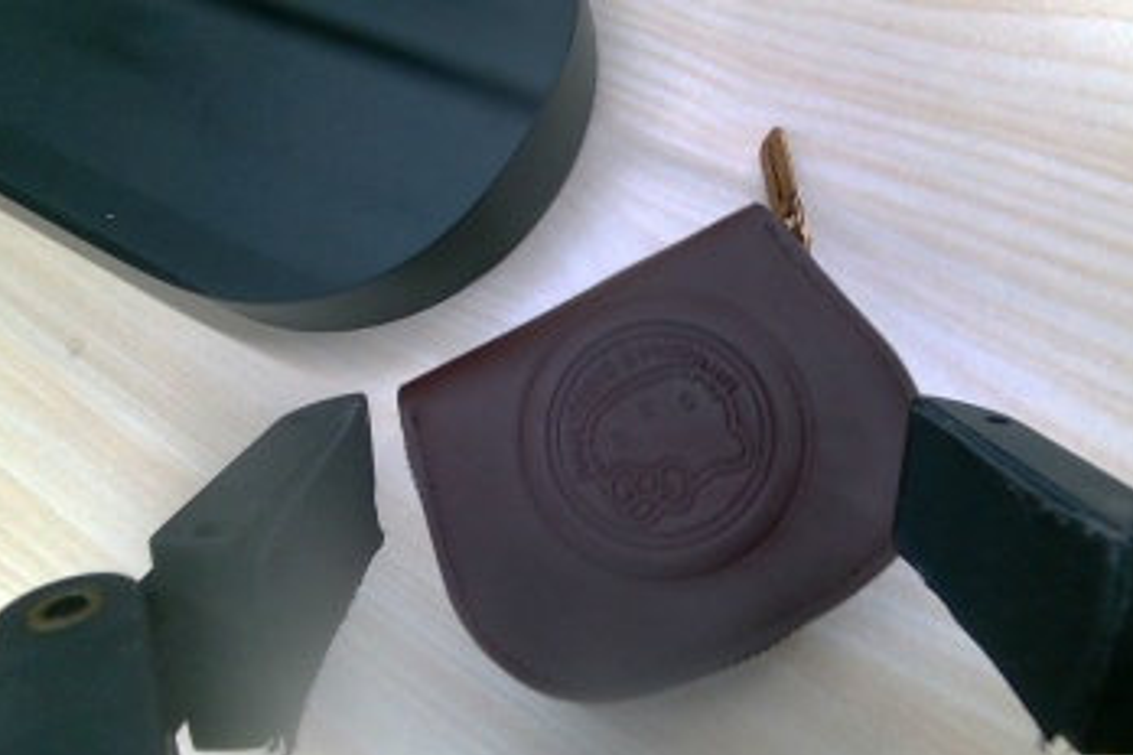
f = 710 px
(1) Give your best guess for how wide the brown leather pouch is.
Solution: 105 mm
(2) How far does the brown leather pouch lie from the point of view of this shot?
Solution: 150 mm
